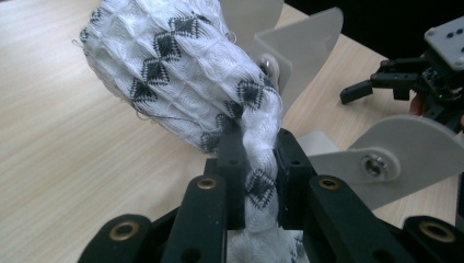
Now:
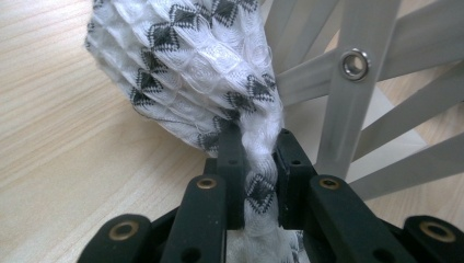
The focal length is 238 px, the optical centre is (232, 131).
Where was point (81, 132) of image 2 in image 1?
[112, 205]
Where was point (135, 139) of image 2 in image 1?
[150, 207]
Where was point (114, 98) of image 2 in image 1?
[133, 176]
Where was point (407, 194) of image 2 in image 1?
hidden
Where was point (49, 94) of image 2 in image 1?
[88, 179]
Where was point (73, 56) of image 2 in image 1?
[102, 146]
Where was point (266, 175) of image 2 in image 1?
moved
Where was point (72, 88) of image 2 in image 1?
[103, 172]
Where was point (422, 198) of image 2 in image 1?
hidden
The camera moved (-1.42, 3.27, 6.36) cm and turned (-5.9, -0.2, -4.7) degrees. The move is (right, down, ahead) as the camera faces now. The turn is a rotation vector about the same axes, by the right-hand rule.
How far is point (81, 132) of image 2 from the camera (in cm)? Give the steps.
In image 1: (112, 205)
Lens distortion: small
Without the rotation = (112, 205) rotated by (5.9, 0.2, 4.7) degrees = (111, 169)
Disparity in y = 169 - 132 = 37 px
Pixels from centre = 169 - 131 = 38 px
Depth = (focal length · move down - pixels from centre · move ahead) / disparity = (238 · 3.27 - 38 · 6.36) / 37 = (778.26 - 241.68) / 37 = 536.58 / 37 = 14.5 cm
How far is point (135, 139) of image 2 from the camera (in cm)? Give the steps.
In image 1: (150, 207)
Lens distortion: small
Without the rotation = (150, 207) rotated by (5.9, 0.2, 4.7) degrees = (148, 174)
Disparity in y = 174 - 139 = 35 px
Pixels from centre = 174 - 131 = 43 px
Depth = (focal length · move down - pixels from centre · move ahead) / disparity = (238 · 3.27 - 43 · 6.36) / 35 = (778.26 - 273.48) / 35 = 504.78 / 35 = 14.4 cm
